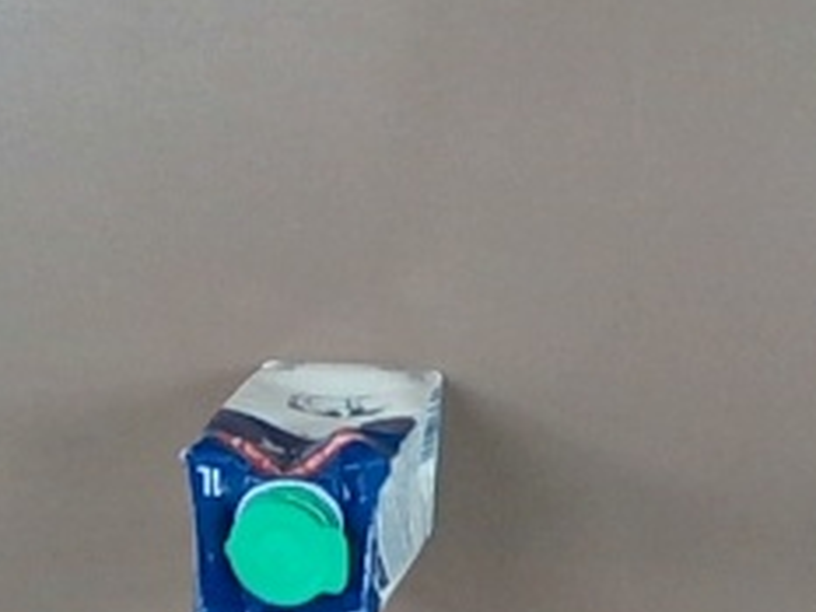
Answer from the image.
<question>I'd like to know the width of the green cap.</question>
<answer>Roughly 3.8cm.</answer>
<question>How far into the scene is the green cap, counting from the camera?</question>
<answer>40.6cm.</answer>
